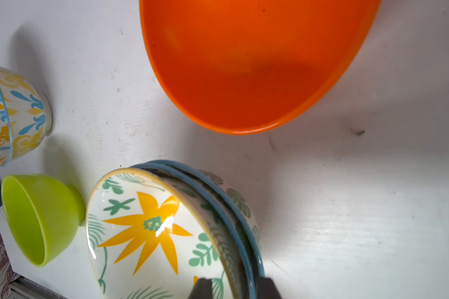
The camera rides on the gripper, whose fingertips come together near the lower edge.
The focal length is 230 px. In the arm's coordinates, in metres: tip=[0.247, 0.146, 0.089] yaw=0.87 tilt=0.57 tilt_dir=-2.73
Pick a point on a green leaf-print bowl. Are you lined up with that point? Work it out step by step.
Green leaf-print bowl: at (148, 229)
Spot straight below the gripper: (238, 283)
Offset right in the picture ≈ -0.096 m
Offset up in the picture ≈ -0.017 m, ignoring height (the point only appears above the landing spot because of the viewpoint)
Picture right, in the arm's axes = (cos(yaw), sin(yaw)) = (cos(0.87), sin(0.87)) = (0.645, 0.764)
Picture up, in the arm's axes = (-sin(yaw), cos(yaw)) = (-0.764, 0.645)
Move = offset right · picture right + offset up · picture up = -0.096 · (0.645, 0.764) + (-0.017) · (-0.764, 0.645) = (-0.049, -0.084) m
Goal = tip + move = (0.247, 0.146) + (-0.049, -0.084) = (0.198, 0.062) m
Length of the move = √((-0.049)² + (-0.084)²) = 0.097 m
Lined up (within 0.02 m)? 0.097 ≥ 0.02, so no
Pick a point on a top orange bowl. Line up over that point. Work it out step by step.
Top orange bowl: at (255, 31)
Spot straight below the gripper: (238, 283)
Offset right in the picture ≈ -0.023 m, ignoring height (the point only appears right of the landing spot because of the viewpoint)
Offset up in the picture ≈ 0.111 m
Picture right, in the arm's axes = (cos(yaw), sin(yaw)) = (cos(0.87), sin(0.87)) = (0.645, 0.764)
Picture up, in the arm's axes = (-sin(yaw), cos(yaw)) = (-0.764, 0.645)
Move = offset right · picture right + offset up · picture up = -0.023 · (0.645, 0.764) + 0.111 · (-0.764, 0.645) = (-0.100, 0.054) m
Goal = tip + move = (0.247, 0.146) + (-0.100, 0.054) = (0.147, 0.200) m
Length of the move = √((-0.100)² + 0.054²) = 0.114 m
Lined up before the move (within 0.02 m)? 0.114 ≥ 0.02, so no
